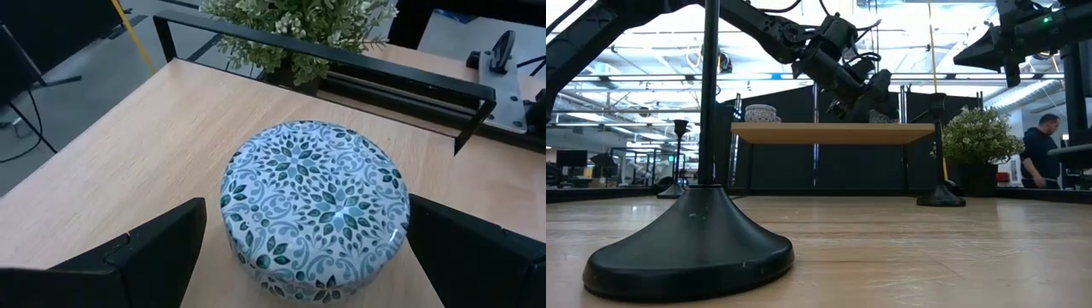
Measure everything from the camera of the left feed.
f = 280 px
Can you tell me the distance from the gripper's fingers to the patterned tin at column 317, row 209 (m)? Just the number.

0.029

